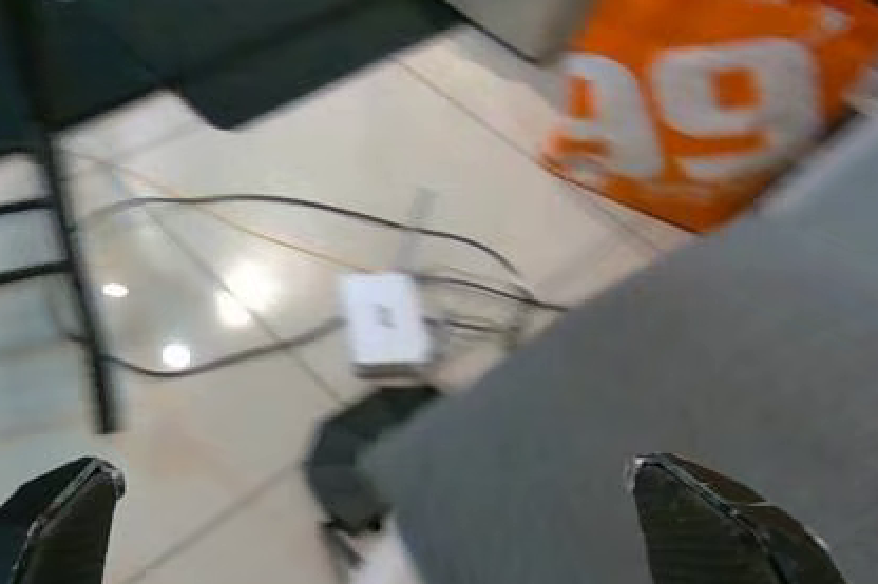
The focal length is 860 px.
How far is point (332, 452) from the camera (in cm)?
92.6
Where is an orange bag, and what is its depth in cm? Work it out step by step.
Pixel: (716, 64)
Edge pixels: (584, 32), (818, 134)
Span in pixels = √((818 - 584)² + (134 - 32)²) = 255 px
Real span ≈ 31.1 cm
Distance from the camera = focal length · real span / span in pixels = 860 · 31.1 / 255 = 104.9 cm
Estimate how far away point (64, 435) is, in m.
0.931
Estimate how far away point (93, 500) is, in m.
0.102
